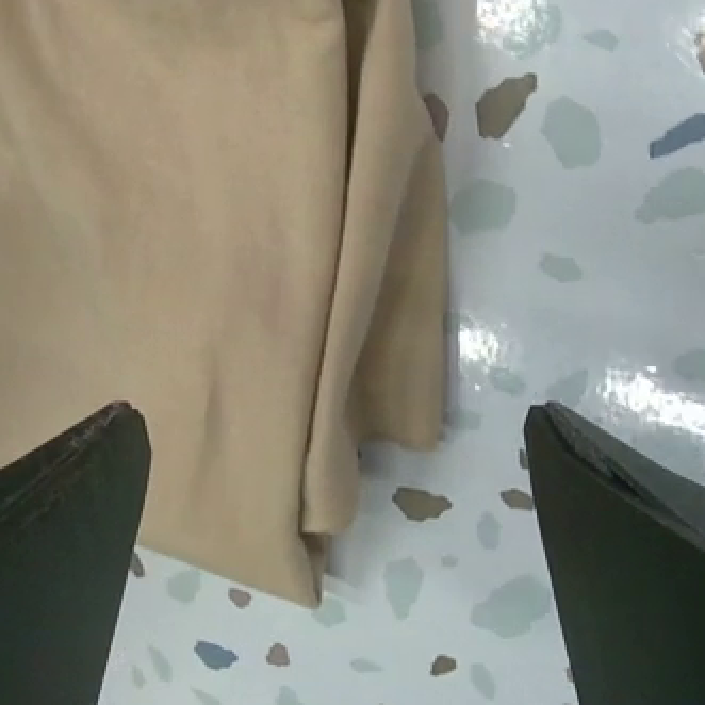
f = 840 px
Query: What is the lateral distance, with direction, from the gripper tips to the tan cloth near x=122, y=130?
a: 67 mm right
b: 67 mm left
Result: b
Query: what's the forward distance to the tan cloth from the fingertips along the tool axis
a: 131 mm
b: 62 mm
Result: a
